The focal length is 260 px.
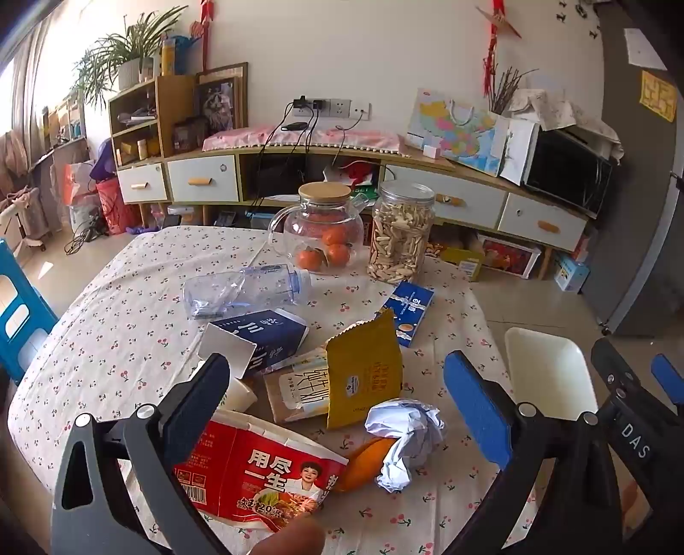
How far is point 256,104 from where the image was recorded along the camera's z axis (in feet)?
3.248

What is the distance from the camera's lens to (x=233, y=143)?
0.896m

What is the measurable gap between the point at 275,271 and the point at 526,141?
96.7 cm

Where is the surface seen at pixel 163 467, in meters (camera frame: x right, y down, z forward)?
(-0.043, 0.046, 0.042)

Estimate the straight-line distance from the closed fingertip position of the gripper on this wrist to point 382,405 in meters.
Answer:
0.102

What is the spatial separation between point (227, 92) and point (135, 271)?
3.388 feet

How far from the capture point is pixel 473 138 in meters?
0.870

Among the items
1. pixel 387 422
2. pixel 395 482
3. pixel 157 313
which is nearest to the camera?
pixel 395 482

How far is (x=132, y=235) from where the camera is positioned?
1.193 meters

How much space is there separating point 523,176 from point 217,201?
1228 mm

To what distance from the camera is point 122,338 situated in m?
0.290

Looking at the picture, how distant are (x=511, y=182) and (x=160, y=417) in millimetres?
1197

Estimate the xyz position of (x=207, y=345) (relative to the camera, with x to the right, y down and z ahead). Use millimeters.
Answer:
(-123, 59, 225)

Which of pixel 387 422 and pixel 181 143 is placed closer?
pixel 387 422

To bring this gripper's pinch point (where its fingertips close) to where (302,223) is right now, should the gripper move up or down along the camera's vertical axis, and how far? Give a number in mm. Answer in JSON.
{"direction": "up", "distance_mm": 128}

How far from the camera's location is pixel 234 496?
0.468 feet

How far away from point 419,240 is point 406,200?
0.063 metres

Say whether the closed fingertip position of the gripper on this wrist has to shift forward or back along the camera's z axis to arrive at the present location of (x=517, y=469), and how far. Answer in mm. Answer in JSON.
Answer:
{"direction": "back", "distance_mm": 90}

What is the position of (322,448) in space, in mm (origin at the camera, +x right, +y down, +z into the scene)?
(-12, 133, 181)

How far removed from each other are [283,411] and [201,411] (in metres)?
0.157

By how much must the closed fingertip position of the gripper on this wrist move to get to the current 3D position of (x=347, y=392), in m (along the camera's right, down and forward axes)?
(0.009, 0.059, 0.082)

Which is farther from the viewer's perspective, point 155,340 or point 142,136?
point 142,136

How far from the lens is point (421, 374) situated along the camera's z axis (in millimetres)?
293

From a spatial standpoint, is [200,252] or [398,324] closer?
[398,324]

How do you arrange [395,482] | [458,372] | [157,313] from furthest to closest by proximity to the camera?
[157,313] → [395,482] → [458,372]

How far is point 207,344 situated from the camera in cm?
22.5

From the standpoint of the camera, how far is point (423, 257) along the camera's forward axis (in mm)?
403
